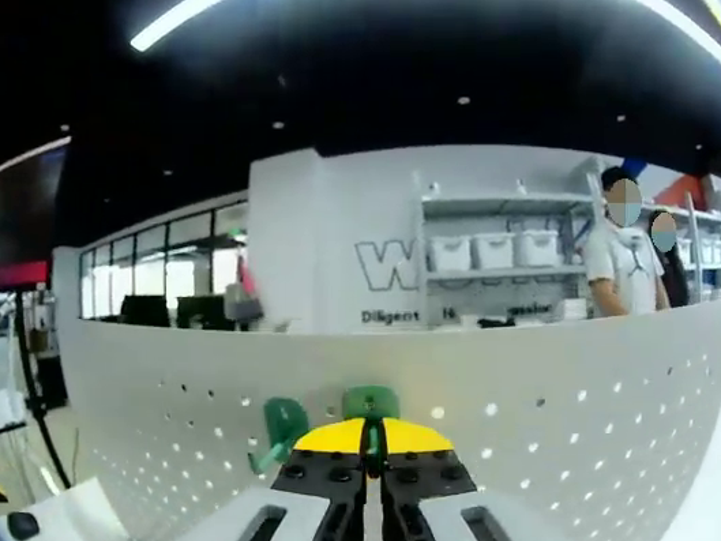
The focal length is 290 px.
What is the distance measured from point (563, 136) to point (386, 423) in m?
3.39

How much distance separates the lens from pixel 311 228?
2.67 meters

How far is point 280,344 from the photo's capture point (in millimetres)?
137

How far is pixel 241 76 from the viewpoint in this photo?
183.0 cm

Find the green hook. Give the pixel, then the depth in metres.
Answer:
(371,402), 0.118 metres

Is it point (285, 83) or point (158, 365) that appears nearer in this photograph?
point (158, 365)

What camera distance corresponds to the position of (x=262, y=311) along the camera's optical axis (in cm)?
263.6

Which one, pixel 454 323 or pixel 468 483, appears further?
pixel 454 323

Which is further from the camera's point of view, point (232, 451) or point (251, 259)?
point (251, 259)

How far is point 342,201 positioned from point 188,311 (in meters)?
2.42

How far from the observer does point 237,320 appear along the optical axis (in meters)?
2.60

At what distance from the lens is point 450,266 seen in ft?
6.40

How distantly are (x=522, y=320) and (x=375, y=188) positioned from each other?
187.3 cm

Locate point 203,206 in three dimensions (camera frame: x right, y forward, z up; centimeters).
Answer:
(-232.9, 377.9, 97.2)

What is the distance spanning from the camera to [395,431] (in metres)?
0.09

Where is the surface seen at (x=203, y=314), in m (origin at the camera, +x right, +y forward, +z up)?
(-1.939, 3.168, -0.513)

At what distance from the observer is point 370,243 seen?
2.75 metres

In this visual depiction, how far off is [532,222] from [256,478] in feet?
9.44
